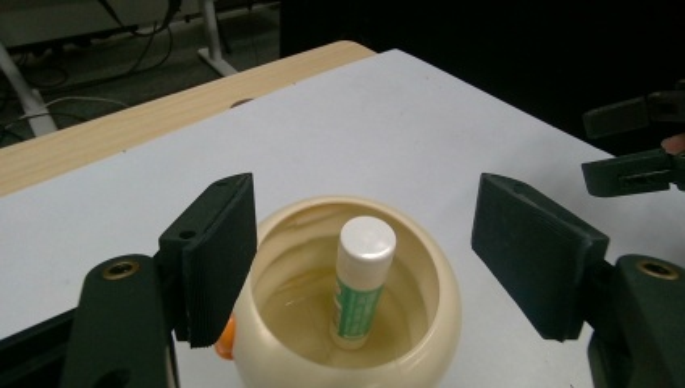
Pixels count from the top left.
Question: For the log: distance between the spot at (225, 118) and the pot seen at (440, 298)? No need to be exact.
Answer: 30cm.

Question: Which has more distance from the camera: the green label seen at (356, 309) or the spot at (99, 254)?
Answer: The spot at (99, 254).

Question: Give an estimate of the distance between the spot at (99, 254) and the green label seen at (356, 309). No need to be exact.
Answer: 19cm.

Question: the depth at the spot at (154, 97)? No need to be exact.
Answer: 144cm.

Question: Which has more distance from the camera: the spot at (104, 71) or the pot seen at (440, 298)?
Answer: The spot at (104, 71).

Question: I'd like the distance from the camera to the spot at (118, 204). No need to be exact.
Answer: 28cm.

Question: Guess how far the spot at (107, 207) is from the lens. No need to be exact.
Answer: 28cm.

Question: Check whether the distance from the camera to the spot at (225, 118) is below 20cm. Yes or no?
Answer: No.

